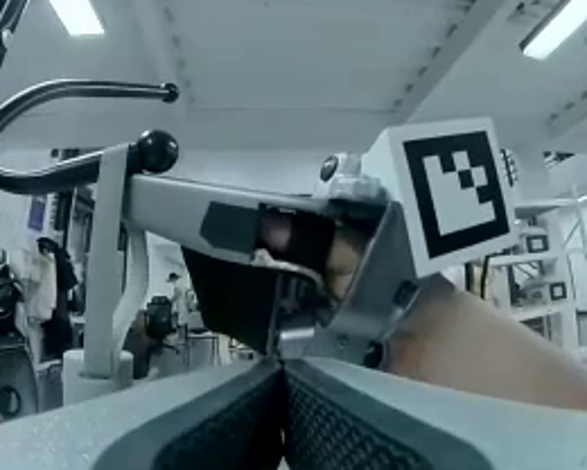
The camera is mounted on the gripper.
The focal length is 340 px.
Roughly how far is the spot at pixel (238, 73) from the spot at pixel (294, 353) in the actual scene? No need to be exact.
2.6 meters
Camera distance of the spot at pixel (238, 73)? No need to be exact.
2.4 meters
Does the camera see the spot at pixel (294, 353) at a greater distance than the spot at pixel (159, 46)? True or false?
false
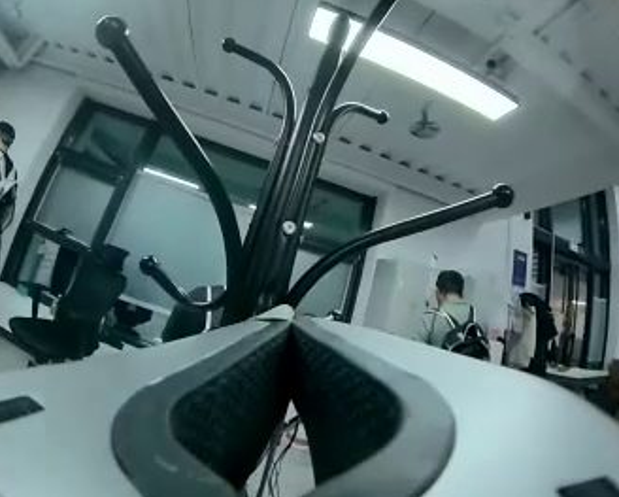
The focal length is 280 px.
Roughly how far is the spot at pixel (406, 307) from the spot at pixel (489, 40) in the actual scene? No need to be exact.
2.1 meters
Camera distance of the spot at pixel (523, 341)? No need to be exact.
3.0 meters
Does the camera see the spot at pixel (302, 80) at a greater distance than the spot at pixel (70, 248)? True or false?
false
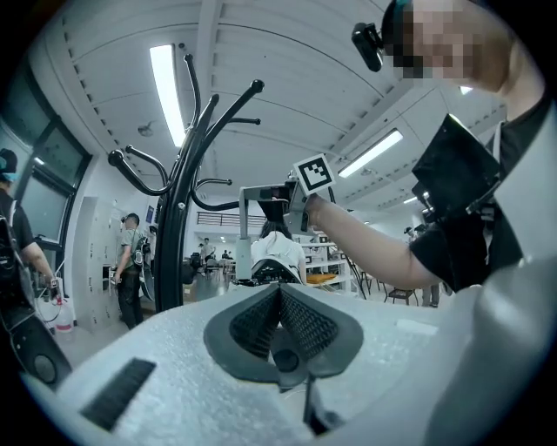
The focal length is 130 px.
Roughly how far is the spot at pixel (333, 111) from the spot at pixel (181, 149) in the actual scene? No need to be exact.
1.9 meters
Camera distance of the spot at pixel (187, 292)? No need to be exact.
2.3 meters
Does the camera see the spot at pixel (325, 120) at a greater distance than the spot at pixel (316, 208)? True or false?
true
